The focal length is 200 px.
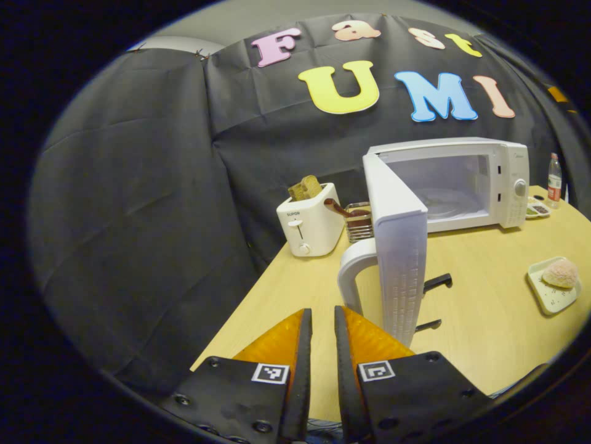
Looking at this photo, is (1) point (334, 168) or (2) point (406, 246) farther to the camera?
(1) point (334, 168)

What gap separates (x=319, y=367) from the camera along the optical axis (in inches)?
8.88

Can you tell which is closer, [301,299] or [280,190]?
[301,299]

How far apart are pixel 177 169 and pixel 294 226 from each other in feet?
1.846

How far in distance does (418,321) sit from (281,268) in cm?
40.3

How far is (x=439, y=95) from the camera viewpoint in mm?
514

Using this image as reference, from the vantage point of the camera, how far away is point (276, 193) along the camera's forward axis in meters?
0.895

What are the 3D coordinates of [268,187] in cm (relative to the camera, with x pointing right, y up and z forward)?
(-12.9, 17.8, 89.2)

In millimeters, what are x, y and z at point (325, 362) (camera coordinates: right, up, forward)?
(38, -251, 232)

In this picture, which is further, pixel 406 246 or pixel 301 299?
pixel 301 299

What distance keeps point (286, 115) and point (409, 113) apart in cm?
53.8

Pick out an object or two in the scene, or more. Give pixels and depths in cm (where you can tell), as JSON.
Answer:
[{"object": "white microwave", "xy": [449, 179], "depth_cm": 41.5}, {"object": "wooden table", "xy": [479, 327]}, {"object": "water bottle", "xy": [553, 172]}, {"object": "utensil rack", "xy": [358, 221], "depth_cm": 49.6}, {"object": "pink bun", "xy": [561, 272]}, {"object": "small plate", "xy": [547, 296]}]

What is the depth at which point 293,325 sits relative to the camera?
0.113 metres

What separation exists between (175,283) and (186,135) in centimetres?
68.8

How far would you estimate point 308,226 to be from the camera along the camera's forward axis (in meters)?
0.505

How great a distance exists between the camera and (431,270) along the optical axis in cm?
33.5

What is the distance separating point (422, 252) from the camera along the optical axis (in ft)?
0.319

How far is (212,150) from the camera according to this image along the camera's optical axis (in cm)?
82.8
